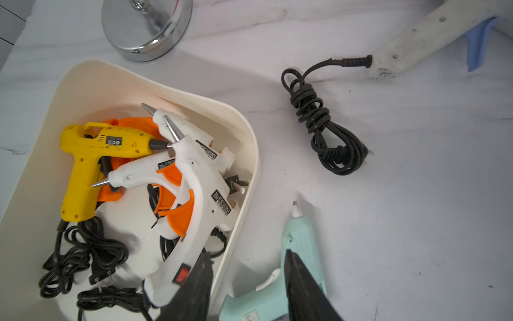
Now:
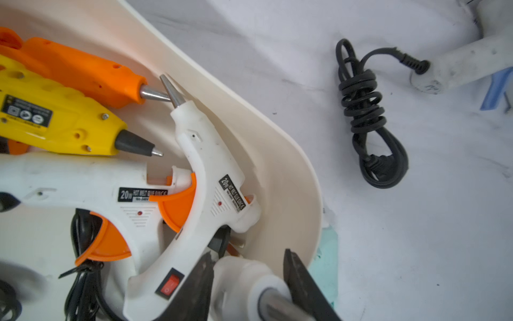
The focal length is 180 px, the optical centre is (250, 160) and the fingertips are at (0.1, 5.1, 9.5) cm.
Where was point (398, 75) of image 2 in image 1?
[353, 74]
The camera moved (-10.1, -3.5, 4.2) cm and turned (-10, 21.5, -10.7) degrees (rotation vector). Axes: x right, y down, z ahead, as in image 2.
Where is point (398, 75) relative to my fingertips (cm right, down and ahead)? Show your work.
In image 1: (353, 74)
Lens distortion: small
Without the rotation = (353, 74) rotated by (10, -21.5, 10.7) degrees = (297, 62)
Disparity in x = 297 − 398 = -101 px
Pixels from centre = 297 − 250 = 47 px
Depth = (focal length × move right − pixels from centre × move ahead) / disparity = (180 × (-10.1) − 47 × 4.2) / (-101) = (-1818 − 197.4) / (-101) = -2015.4 / (-101) = 20.0 cm
Right of the camera ≈ 16.6 cm
Down from the camera ≈ -8.9 cm
Offset = (right, down, depth) − fingertips = (16.6, -8.9, 20.0) − (0.1, 5.1, 9.5) = (16.5, -14.0, 10.5) cm
Between the fingers? no
